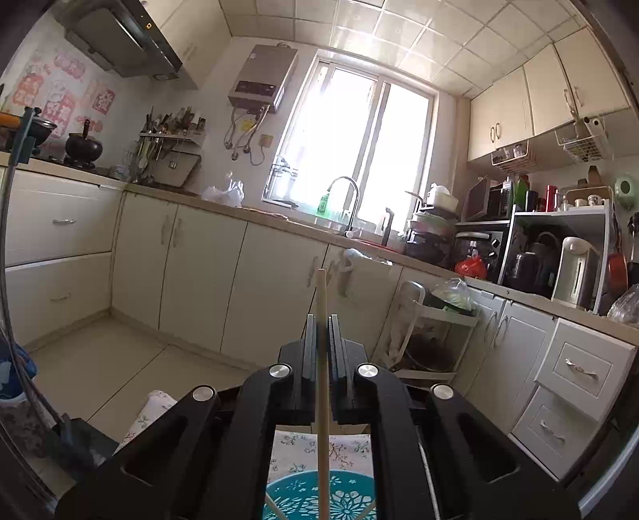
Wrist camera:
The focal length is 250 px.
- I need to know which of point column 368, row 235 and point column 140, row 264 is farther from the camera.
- That would be point column 368, row 235.
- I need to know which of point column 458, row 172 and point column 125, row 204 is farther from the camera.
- That would be point column 458, row 172.
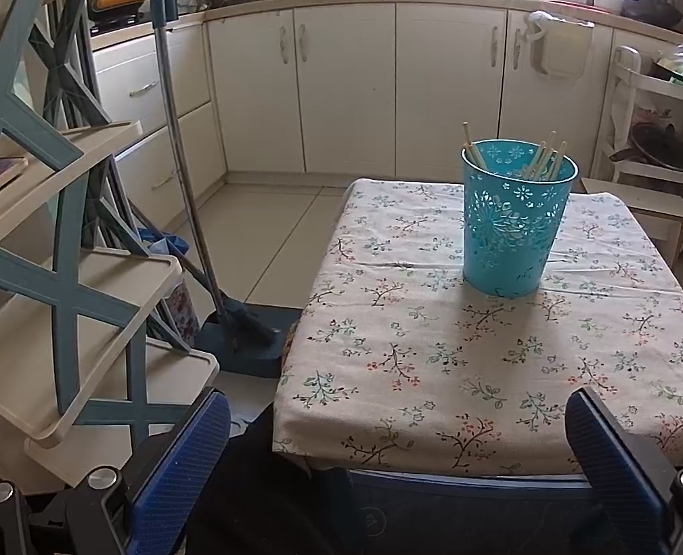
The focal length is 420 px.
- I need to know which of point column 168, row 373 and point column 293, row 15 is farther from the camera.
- That would be point column 293, row 15.
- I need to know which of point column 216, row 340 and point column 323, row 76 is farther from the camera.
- That would be point column 323, row 76.
